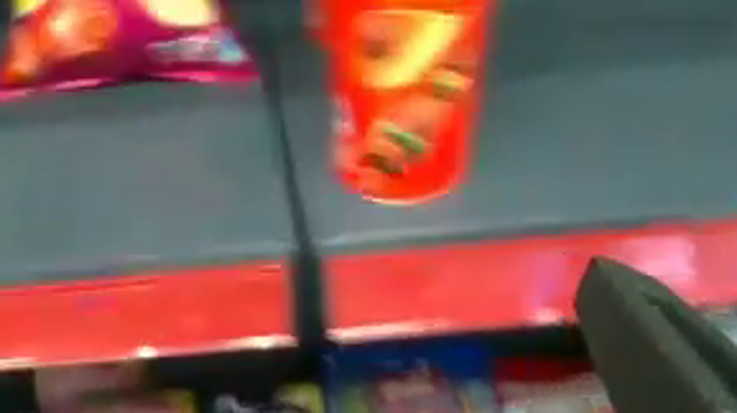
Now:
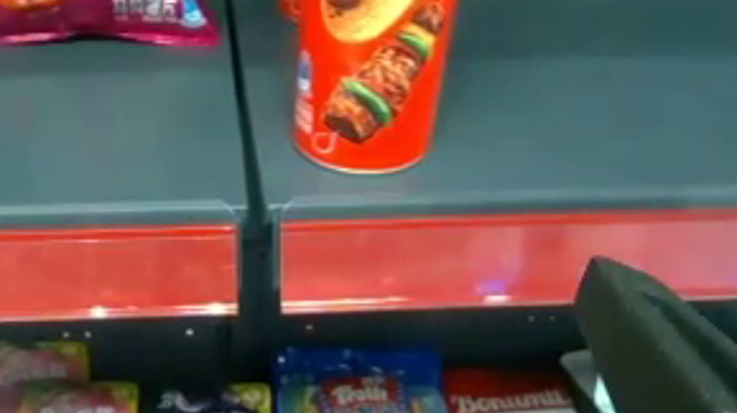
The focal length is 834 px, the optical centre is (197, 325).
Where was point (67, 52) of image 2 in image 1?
[115, 95]
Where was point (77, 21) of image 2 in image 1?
[122, 67]
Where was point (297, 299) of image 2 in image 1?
[346, 326]
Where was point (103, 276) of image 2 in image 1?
[166, 318]
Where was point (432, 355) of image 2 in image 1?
[481, 346]
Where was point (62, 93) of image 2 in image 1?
[112, 138]
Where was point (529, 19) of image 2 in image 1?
[553, 28]
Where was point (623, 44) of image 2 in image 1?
[647, 49]
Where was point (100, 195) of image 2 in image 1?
[158, 241]
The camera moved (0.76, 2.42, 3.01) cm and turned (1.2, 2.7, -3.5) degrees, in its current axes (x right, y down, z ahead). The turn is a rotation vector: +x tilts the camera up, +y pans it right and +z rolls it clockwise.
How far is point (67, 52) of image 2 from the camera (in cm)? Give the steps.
Match in image 1: (115, 95)
Lens distortion: small
Without the rotation = (115, 95) rotated by (-1.2, -2.7, 3.5) degrees = (89, 107)
Disparity in y = 107 - 52 = 55 px
Pixels from centre = 107 - 325 = -218 px
Depth = (focal length * move down - pixels from centre * move ahead) / disparity = (834 * 2.42 - (-218) * 3.01) / 55 = (2018.28 - (-656.18)) / 55 = 2674.46 / 55 = 48.6 cm
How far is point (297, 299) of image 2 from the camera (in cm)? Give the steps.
Match in image 1: (346, 326)
Lens distortion: small
Without the rotation = (346, 326) rotated by (-1.2, -2.7, 3.5) degrees = (305, 351)
Disparity in y = 351 - 299 = 52 px
Pixels from centre = 351 - 325 = 26 px
Depth = (focal length * move down - pixels from centre * move ahead) / disparity = (834 * 2.42 - 26 * 3.01) / 52 = (2018.28 - 78.26) / 52 = 1940.02 / 52 = 37.3 cm
